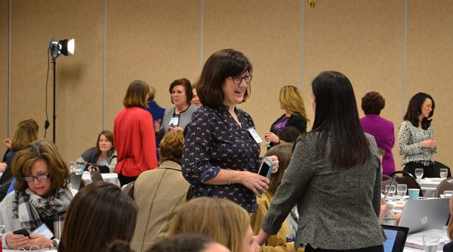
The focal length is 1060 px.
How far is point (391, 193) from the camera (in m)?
8.737
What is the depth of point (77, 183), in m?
10.296
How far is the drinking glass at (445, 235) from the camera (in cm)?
591.0
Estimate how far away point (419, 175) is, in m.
10.642
